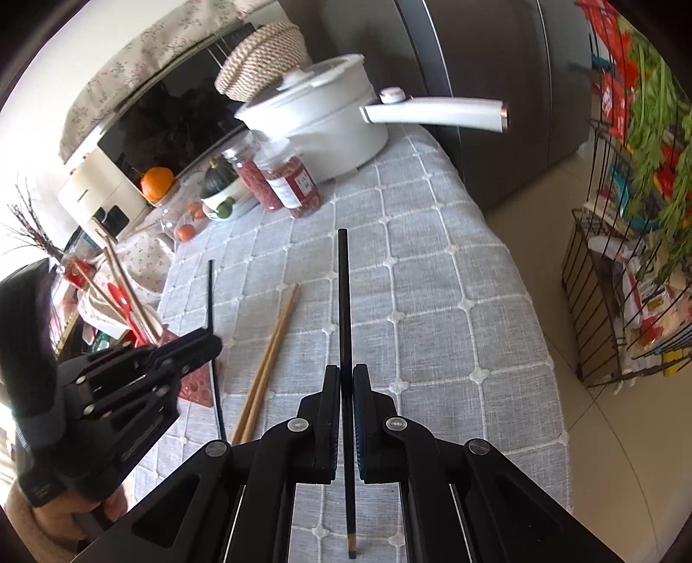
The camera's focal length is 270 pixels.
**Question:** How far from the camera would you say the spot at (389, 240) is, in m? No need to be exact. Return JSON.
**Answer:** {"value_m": 0.31}

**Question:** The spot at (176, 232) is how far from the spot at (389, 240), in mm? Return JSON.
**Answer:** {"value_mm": 496}

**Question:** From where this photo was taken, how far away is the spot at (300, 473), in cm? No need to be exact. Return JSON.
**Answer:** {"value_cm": 7}

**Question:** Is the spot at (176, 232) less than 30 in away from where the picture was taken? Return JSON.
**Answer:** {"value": true}

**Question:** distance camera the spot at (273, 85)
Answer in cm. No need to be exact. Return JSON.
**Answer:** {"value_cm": 31}

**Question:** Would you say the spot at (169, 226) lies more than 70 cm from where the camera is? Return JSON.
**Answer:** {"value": false}

